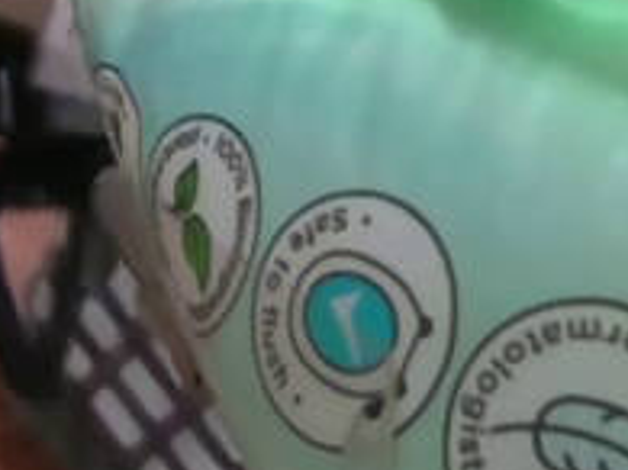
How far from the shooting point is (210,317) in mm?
86

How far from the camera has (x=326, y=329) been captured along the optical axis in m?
0.08

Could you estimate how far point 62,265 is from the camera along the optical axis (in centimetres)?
32.4

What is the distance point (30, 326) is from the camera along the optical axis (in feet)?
1.08

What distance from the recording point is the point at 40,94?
0.916 ft
